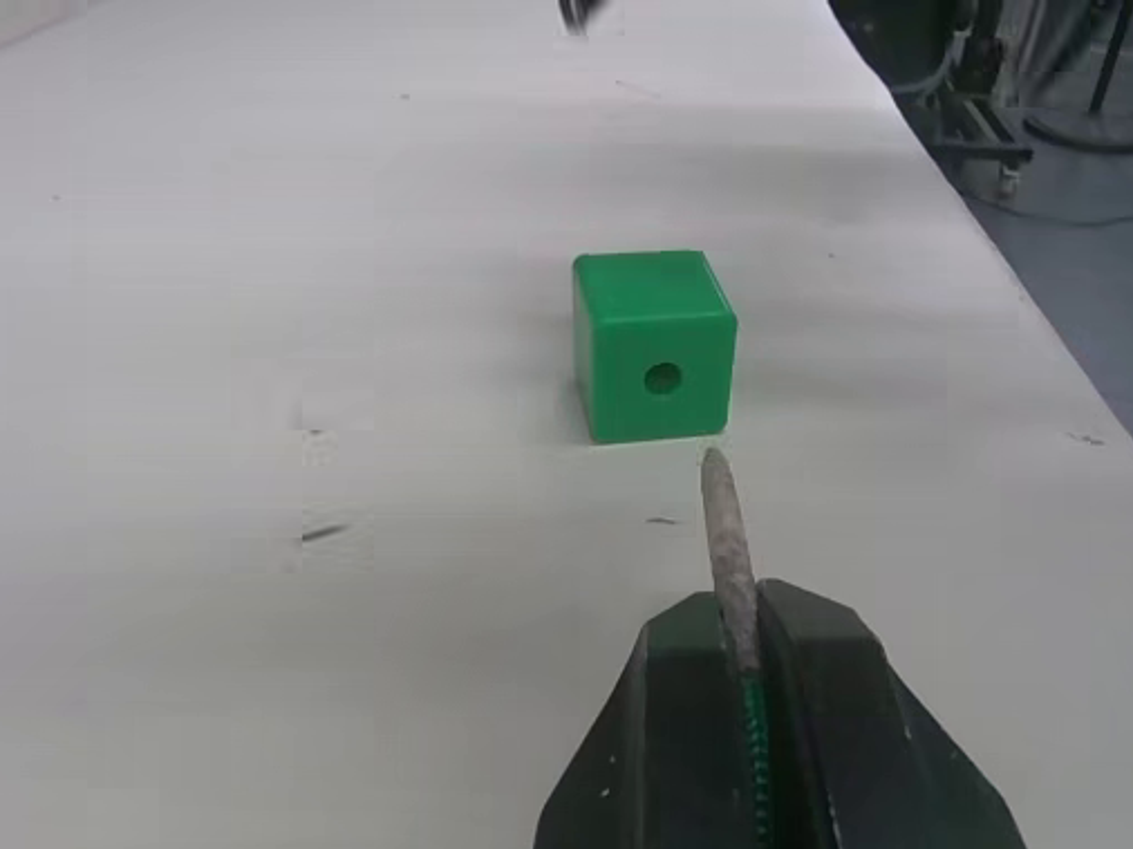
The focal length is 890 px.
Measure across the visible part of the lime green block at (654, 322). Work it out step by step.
Physical span ≈ 3.9 cm
Opposite edges: (652, 254), (659, 437)
Span in the image = √((659 − 652)² + (437 − 254)²) = 183 px
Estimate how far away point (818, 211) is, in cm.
28.2
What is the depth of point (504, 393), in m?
0.20
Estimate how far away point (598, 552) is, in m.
0.16
